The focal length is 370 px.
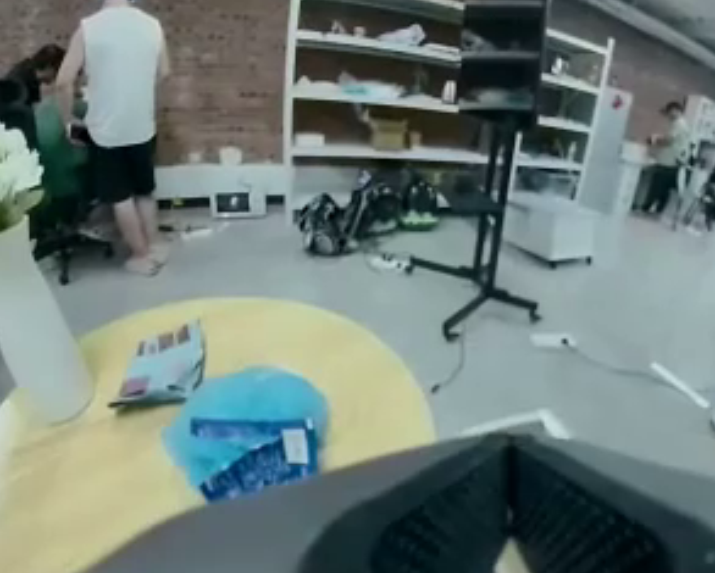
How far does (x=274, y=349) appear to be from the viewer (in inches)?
22.47

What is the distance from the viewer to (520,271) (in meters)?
2.33

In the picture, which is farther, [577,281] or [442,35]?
[442,35]

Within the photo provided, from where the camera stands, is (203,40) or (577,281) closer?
(577,281)

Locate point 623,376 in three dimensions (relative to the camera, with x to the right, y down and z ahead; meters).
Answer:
(1.172, 0.455, 1.363)

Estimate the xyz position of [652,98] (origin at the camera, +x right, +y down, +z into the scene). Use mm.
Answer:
(3880, -2656, 3536)

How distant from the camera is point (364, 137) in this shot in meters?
3.25

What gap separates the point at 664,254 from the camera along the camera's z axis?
2.60 metres

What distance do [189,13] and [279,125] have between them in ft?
3.99

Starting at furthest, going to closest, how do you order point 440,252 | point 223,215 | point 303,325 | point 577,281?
point 223,215, point 440,252, point 577,281, point 303,325

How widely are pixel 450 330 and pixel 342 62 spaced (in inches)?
100.90

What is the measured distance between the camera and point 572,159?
128.42 inches

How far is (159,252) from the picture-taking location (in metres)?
2.55

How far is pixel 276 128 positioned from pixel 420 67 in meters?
1.38

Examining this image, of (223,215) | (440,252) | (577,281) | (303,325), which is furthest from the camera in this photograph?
(223,215)

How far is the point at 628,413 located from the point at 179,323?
5.032 feet

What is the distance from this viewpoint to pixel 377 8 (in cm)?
276.4

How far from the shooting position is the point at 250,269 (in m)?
2.38

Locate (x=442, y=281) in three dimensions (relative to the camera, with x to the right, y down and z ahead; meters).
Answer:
(0.513, -0.027, 2.233)

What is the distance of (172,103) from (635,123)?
17.553ft

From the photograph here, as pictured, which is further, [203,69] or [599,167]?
[599,167]

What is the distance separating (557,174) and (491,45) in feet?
8.15

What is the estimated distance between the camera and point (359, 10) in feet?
9.09
